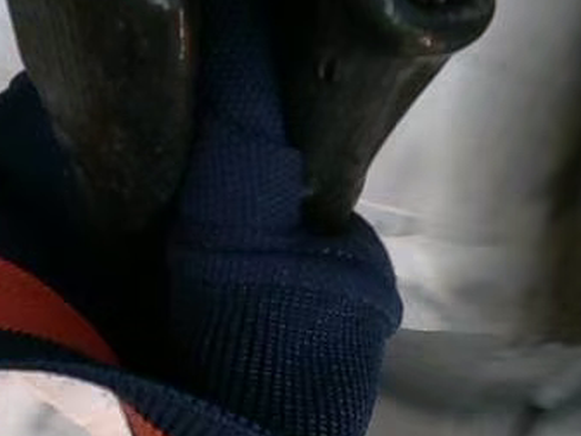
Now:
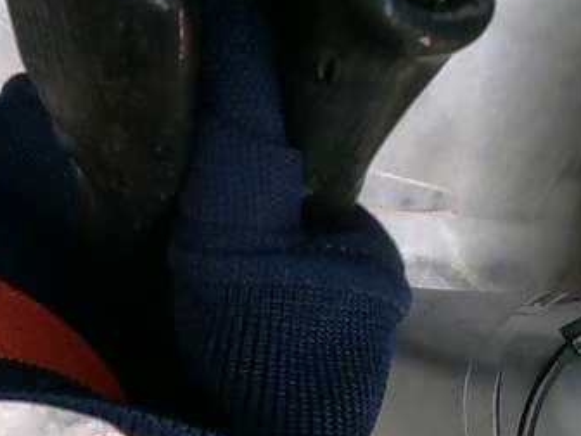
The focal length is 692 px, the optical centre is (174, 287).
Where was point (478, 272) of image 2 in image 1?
[451, 293]
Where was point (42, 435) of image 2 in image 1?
out of view
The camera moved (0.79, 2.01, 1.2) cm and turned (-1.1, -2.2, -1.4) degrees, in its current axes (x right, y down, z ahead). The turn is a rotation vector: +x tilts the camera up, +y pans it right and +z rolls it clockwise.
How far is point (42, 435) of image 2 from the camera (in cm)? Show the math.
Same point in image 1: out of view, so can't triangulate
Estimated depth ≈ 85.7 cm
